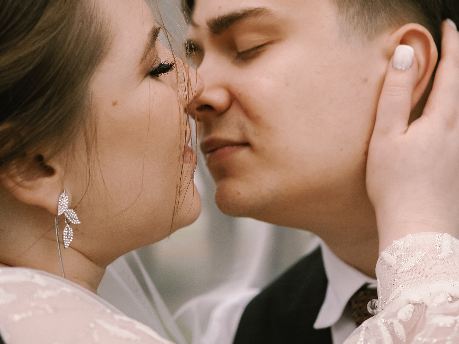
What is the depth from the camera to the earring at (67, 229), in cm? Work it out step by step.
Edge pixels: (64, 189), (65, 277)
Real size parallel to the image plane ≈ 5.3 cm
Size in pixels = √((65 - 64)² + (277 - 189)²) = 88 px
Focal length ≈ 1040 px
Distance = focal length × real size / size in pixels = 1040 × 5.3 / 88 = 62.6 cm
